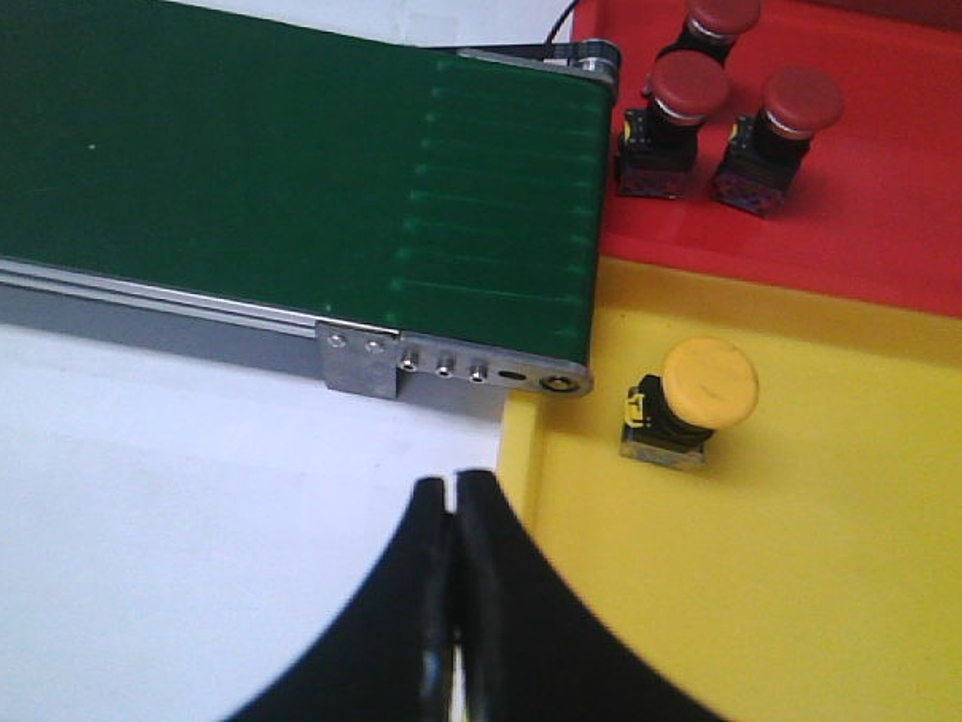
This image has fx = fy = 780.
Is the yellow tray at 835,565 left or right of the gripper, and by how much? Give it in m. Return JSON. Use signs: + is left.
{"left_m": -0.167}
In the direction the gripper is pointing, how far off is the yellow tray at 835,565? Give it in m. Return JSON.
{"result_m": 0.193}
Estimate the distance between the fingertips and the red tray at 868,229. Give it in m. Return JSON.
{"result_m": 0.399}
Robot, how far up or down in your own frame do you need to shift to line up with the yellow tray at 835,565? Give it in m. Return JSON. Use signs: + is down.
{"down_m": 0.152}
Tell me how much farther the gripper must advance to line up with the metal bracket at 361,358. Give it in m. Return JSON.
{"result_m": 0.208}
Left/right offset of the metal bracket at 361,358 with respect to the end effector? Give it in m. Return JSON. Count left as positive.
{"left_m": 0.041}
